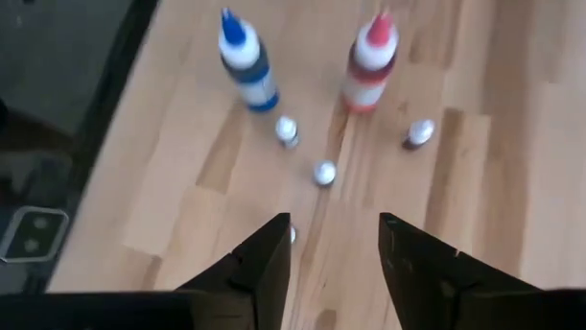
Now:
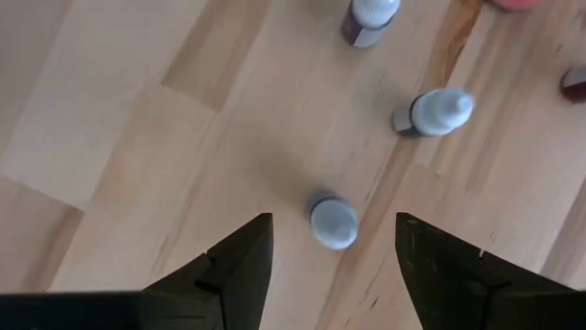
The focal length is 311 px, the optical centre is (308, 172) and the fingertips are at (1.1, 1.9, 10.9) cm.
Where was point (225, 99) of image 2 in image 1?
[227, 187]
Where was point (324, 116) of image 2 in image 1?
[278, 186]
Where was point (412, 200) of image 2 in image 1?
[334, 220]
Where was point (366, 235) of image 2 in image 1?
[312, 245]
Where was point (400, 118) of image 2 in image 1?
[316, 178]
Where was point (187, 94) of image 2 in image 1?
[209, 188]
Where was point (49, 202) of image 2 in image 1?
[145, 256]
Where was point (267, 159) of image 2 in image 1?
[251, 213]
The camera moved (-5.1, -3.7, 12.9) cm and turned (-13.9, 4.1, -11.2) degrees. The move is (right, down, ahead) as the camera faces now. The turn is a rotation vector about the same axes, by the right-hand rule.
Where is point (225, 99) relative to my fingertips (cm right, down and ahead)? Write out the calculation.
Same point in image 1: (227, 187)
Lens distortion: small, but the parallax is too slight for a reliable depth
Depth: about 14.6 cm
Right of the camera = (x - centre x) * depth / focal length = (225 - 308) * 14.6 / 311 = -3.9 cm
Down from the camera = (y - centre y) * depth / focal length = (99 - 172) * 14.6 / 311 = -3.4 cm
From the fingertips = (right, down, depth) - fingertips = (-3.9, -3.4, 14.6) - (1.1, 1.9, 10.9) = (-5.0, -5.3, 3.7) cm
If I closed now, would that point be between the fingertips? no
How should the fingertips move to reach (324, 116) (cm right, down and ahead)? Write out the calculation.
Same point in image 1: (278, 186)
Lens distortion: small
Corrected for the turn = (278, 186) rotated by (13.9, -4.1, 11.2) degrees = (260, 101)
Shift in x = 260 - 324 = -64 px
Pixels from centre = 260 - 308 = -48 px
Depth = (focal length * move right - pixels from centre * move ahead) / shift = (311 * (-5.1) - (-48) * 12.9) / (-64) = (-1586.1 - (-619.2)) / (-64) = -966.9 / (-64) = 15.1 cm
Right of the camera = (x - centre x) * depth / focal length = (324 - 308) * 15.1 / 311 = 0.8 cm
Down from the camera = (y - centre y) * depth / focal length = (116 - 172) * 15.1 / 311 = -2.7 cm
From the fingertips = (right, down, depth) - fingertips = (0.8, -2.7, 15.1) - (1.1, 1.9, 10.9) = (-0.3, -4.6, 4.2) cm
If I closed now, would that point be between the fingertips? no
